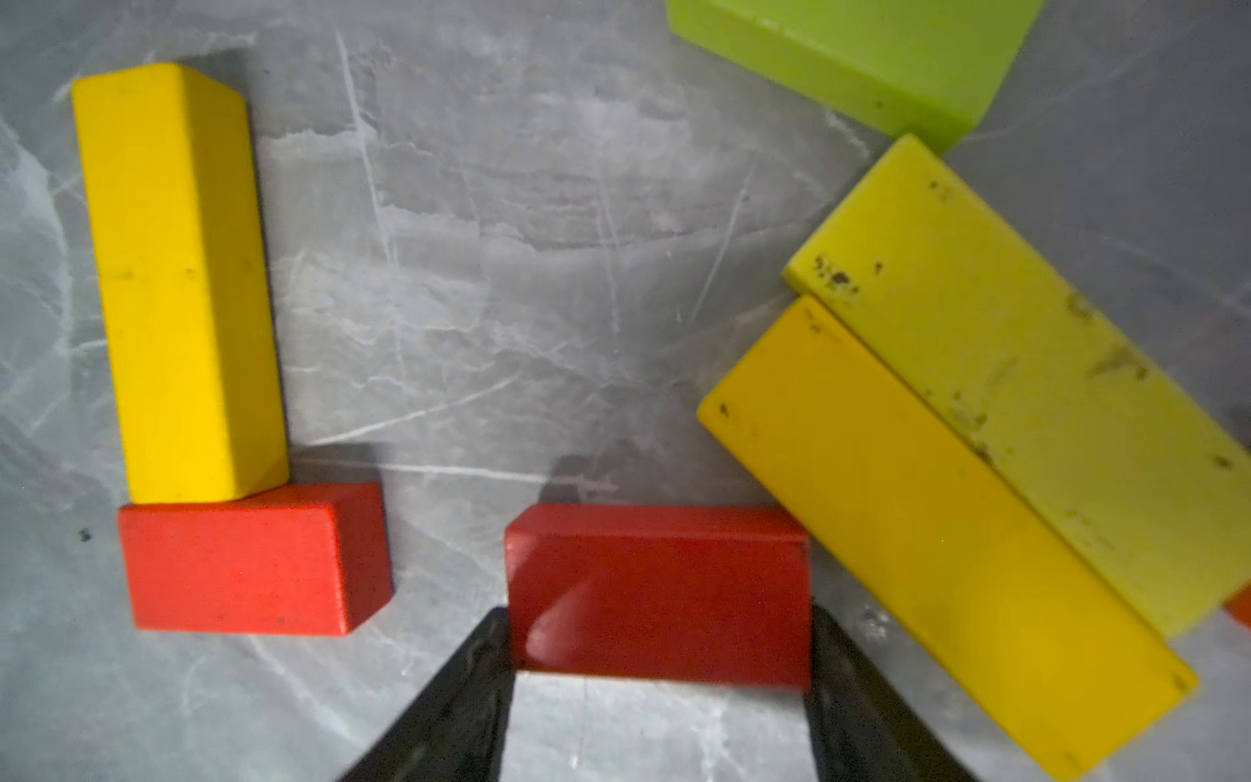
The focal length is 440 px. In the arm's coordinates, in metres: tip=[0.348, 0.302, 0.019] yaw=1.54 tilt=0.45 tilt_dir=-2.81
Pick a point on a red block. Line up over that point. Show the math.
Red block: at (645, 593)
Where the gripper would land: (641, 634)
Offset right in the image ≈ 0.004 m
Offset up in the image ≈ 0.016 m
Image right, in the arm's axes = (cos(yaw), sin(yaw)) = (cos(1.54), sin(1.54)) = (0.031, 1.000)
Image up, in the arm's axes = (-sin(yaw), cos(yaw)) = (-1.000, 0.031)
Move = offset right × image right + offset up × image up = 0.004 × (0.031, 1.000) + 0.016 × (-1.000, 0.031) = (-0.016, 0.004) m
Target = tip + move = (0.348, 0.302) + (-0.016, 0.004) = (0.332, 0.306) m
Distance to move = √((-0.016)² + 0.004²) = 0.016 m
Already lined up (within 0.02 m)? 0.016 < 0.02, so yes
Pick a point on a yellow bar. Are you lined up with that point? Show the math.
Yellow bar: at (1036, 378)
Where the gripper would land: (641, 634)
Offset right in the image ≈ 0.069 m
Offset up in the image ≈ 0.053 m
Image right, in the arm's axes = (cos(yaw), sin(yaw)) = (cos(1.54), sin(1.54)) = (0.031, 1.000)
Image up, in the arm's axes = (-sin(yaw), cos(yaw)) = (-1.000, 0.031)
Move = offset right × image right + offset up × image up = 0.069 × (0.031, 1.000) + 0.053 × (-1.000, 0.031) = (-0.051, 0.071) m
Target = tip + move = (0.348, 0.302) + (-0.051, 0.071) = (0.297, 0.373) m
Distance to move = √((-0.051)² + 0.071²) = 0.087 m
Lined up (within 0.02 m)? 0.087 ≥ 0.02, so no
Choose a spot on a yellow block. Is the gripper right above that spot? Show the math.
Yellow block: at (163, 123)
Where the gripper would land: (641, 634)
Offset right in the image ≈ -0.102 m
Offset up in the image ≈ 0.103 m
Image right, in the arm's axes = (cos(yaw), sin(yaw)) = (cos(1.54), sin(1.54)) = (0.031, 1.000)
Image up, in the arm's axes = (-sin(yaw), cos(yaw)) = (-1.000, 0.031)
Move = offset right × image right + offset up × image up = -0.102 × (0.031, 1.000) + 0.103 × (-1.000, 0.031) = (-0.106, -0.099) m
Target = tip + move = (0.348, 0.302) + (-0.106, -0.099) = (0.242, 0.203) m
Distance to move = √((-0.106)² + (-0.099)²) = 0.145 m
Lined up (within 0.02 m)? 0.145 ≥ 0.02, so no
